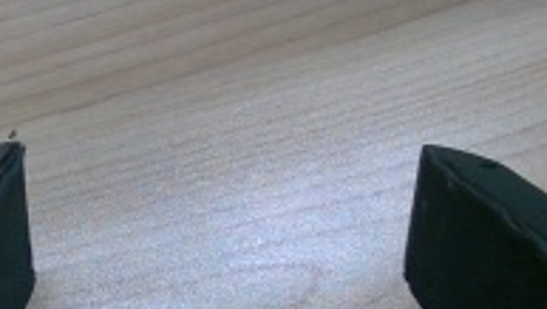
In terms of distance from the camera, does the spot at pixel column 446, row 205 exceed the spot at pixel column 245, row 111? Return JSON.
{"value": false}
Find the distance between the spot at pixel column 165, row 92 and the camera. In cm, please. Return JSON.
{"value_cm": 14.5}
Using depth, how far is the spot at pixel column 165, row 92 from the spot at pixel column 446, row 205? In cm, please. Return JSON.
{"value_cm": 7.3}
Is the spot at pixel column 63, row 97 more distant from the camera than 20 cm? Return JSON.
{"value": false}
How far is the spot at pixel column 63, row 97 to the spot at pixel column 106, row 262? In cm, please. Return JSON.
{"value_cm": 4.2}
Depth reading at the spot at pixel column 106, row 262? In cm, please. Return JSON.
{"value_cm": 11.8}
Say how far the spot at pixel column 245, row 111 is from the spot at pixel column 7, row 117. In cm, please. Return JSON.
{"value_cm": 5.4}
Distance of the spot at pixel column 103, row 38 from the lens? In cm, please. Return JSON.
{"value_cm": 14.9}
